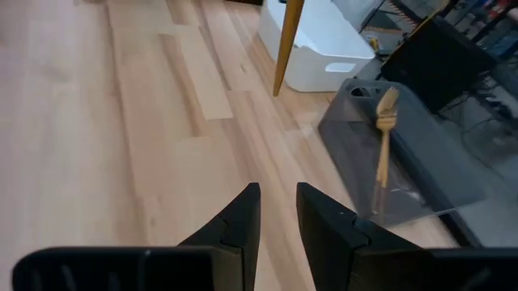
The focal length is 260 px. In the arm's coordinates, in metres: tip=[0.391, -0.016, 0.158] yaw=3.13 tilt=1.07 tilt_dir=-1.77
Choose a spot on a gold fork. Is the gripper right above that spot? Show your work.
Gold fork: at (385, 109)
Spot straight below the gripper: (209, 280)
Error right in the image ≈ 0.227 m
Error up in the image ≈ 0.239 m
Image right, in the arm's axes = (cos(yaw), sin(yaw)) = (cos(3.13), sin(3.13)) = (-1.000, 0.012)
Image up, in the arm's axes = (-sin(yaw), cos(yaw)) = (-0.012, -1.000)
Move = error right × image right + error up × image up = 0.227 × (-1.000, 0.012) + 0.239 × (-0.012, -1.000) = (-0.230, -0.236) m
New position = tip + move = (0.391, -0.016) + (-0.230, -0.236) = (0.161, -0.252) m
Length of the move = √((-0.230)² + (-0.236)²) = 0.330 m
Lined up (within 0.02 m)? 0.330 ≥ 0.02, so no
